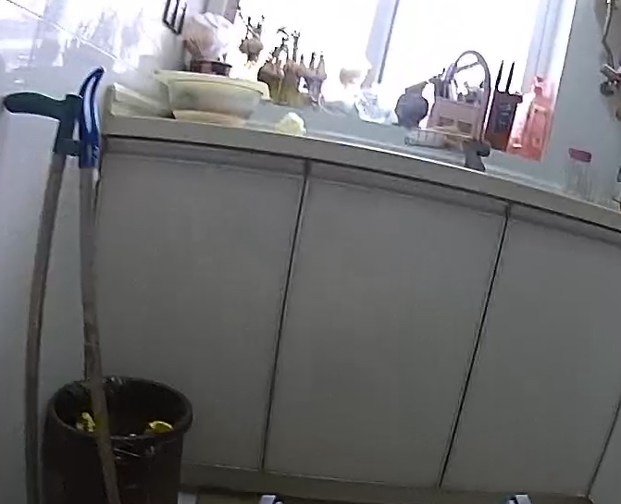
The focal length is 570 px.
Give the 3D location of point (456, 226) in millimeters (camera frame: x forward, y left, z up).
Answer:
(1099, -283, 55)

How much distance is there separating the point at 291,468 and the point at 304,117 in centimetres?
96.5

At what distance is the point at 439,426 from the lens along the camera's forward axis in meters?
1.166

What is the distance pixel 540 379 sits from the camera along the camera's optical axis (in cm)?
115.6

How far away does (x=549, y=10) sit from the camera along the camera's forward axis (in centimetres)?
165.8

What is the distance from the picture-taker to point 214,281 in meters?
1.098

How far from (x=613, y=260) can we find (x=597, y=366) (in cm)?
24.8

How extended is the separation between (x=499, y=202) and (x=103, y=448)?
33.20 inches

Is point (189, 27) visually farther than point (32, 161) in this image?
Yes

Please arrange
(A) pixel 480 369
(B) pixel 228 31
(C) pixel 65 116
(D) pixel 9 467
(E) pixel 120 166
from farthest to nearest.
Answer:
(B) pixel 228 31
(A) pixel 480 369
(E) pixel 120 166
(D) pixel 9 467
(C) pixel 65 116

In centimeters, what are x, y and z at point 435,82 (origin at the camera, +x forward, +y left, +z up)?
(163.8, -35.3, 51.8)

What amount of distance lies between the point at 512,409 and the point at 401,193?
534mm

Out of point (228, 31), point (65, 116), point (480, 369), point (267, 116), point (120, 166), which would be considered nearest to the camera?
point (65, 116)

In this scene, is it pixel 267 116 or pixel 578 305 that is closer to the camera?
pixel 578 305

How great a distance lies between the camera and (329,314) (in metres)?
1.116

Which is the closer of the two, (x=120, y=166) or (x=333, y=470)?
(x=120, y=166)

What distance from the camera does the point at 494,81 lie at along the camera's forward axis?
163.5 centimetres

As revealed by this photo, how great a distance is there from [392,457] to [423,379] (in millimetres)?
193

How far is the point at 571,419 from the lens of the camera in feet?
3.860

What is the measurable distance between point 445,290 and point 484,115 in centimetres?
71.1

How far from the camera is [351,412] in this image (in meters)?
1.152

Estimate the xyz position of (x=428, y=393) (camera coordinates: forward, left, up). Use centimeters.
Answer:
(115.0, -24.5, -29.4)

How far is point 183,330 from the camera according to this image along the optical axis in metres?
1.111
